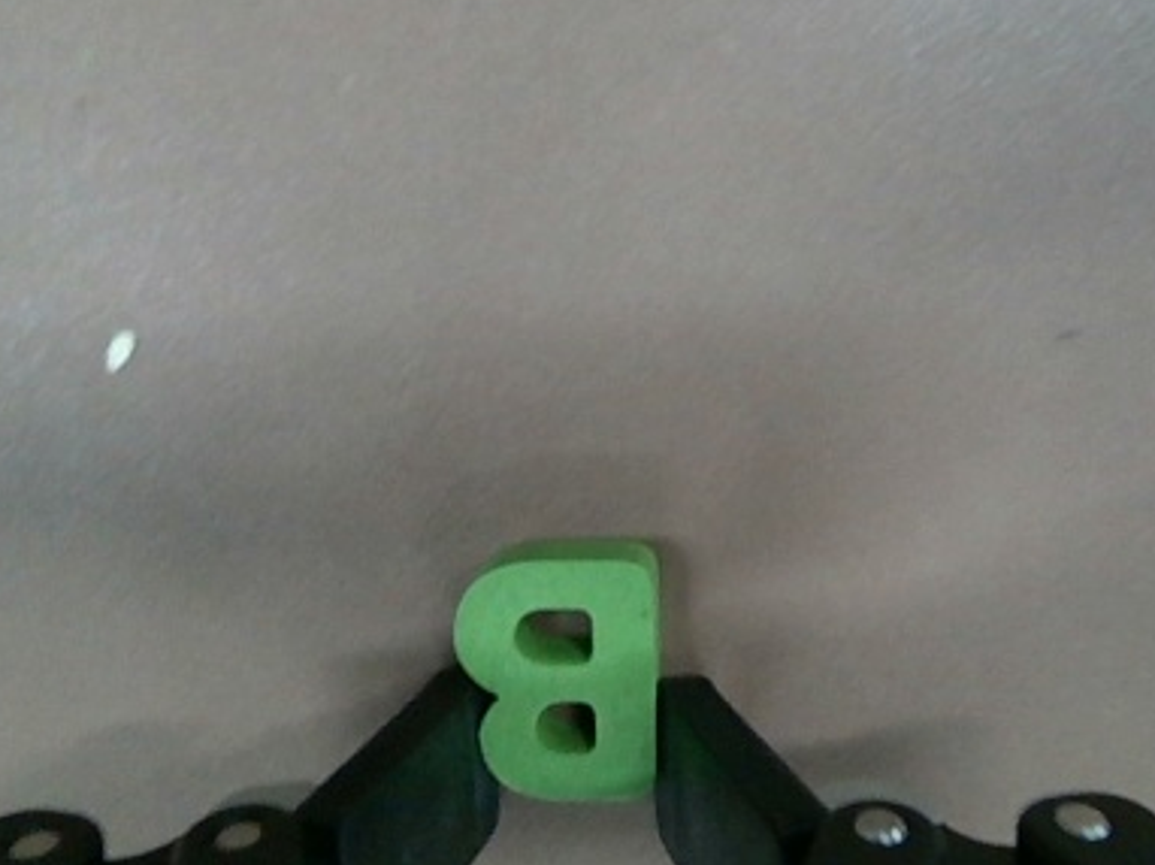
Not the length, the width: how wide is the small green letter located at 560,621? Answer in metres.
0.023
